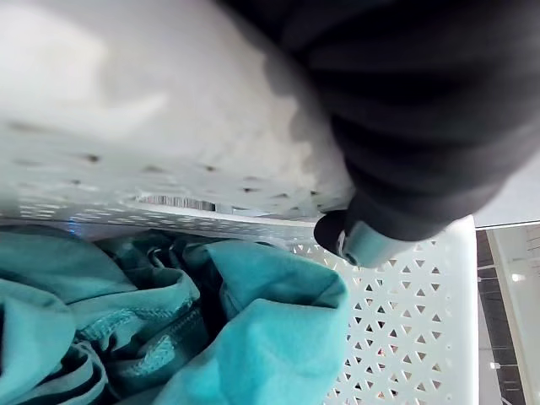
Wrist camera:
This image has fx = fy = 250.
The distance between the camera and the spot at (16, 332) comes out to 82 mm.
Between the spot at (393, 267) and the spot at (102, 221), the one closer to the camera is the spot at (102, 221).
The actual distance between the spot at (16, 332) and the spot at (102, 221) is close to 50 mm.
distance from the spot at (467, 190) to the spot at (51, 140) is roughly 81 mm
